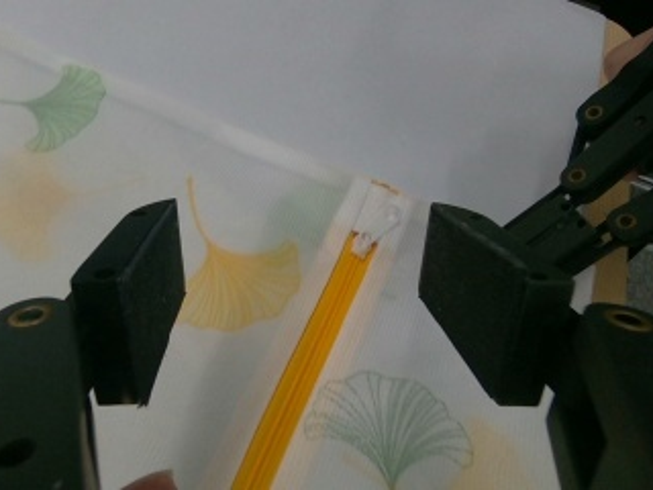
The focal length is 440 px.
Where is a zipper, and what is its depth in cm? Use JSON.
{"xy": [380, 215], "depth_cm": 18.3}
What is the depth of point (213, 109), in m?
0.208
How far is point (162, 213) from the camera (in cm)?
9.6
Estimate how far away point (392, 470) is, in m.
0.136
